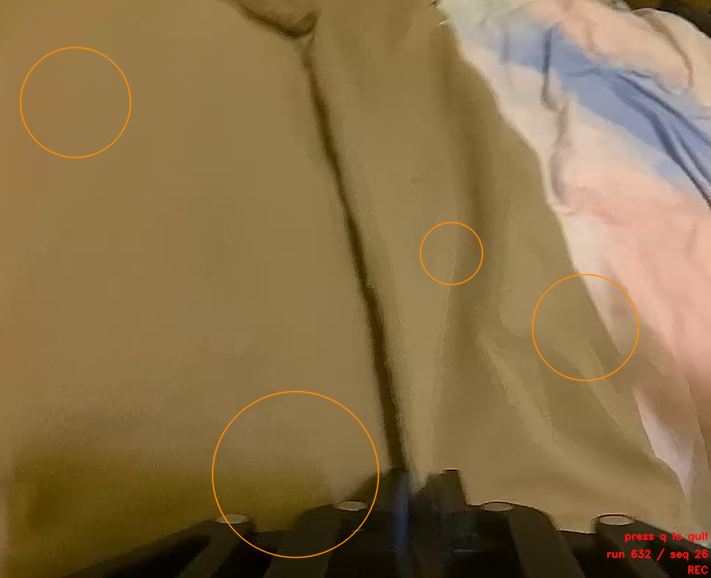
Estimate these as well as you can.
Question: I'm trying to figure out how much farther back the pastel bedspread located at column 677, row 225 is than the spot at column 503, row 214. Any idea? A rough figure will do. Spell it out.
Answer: Nine centimetres

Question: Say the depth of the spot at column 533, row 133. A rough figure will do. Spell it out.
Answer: Thirty-one centimetres

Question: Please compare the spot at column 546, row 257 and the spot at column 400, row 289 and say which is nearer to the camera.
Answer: The spot at column 400, row 289

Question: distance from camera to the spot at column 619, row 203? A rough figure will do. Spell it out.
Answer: Twenty-nine centimetres

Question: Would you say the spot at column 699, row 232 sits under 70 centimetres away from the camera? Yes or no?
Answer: Yes

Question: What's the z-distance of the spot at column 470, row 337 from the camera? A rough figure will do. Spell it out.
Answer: Eighteen centimetres

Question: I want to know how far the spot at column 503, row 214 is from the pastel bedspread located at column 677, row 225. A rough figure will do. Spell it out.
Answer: Seventeen centimetres

